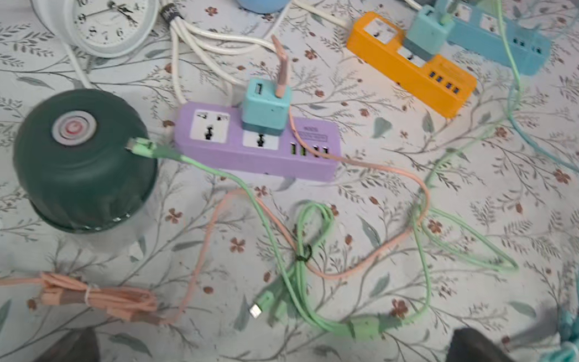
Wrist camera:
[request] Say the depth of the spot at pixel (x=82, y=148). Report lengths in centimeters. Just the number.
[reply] 22.1
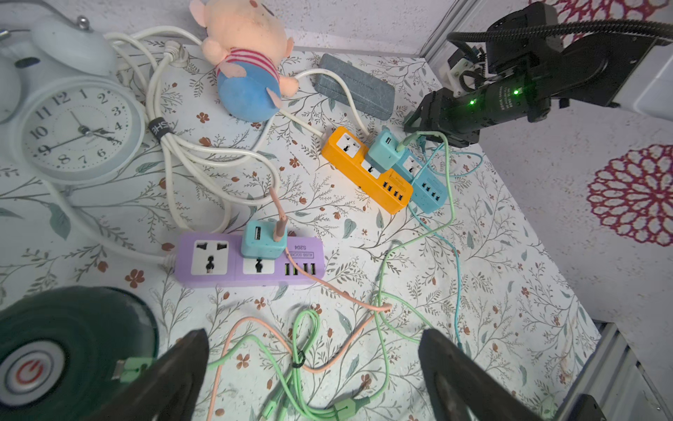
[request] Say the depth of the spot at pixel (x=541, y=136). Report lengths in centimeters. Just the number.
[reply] 53.9
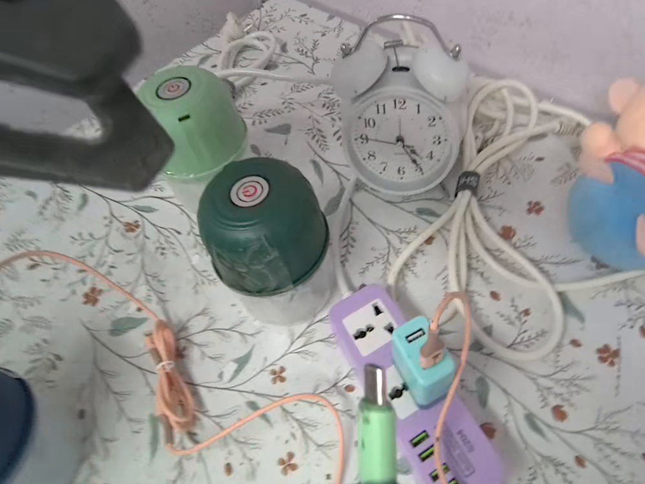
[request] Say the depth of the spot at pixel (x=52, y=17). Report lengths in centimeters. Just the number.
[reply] 8.1
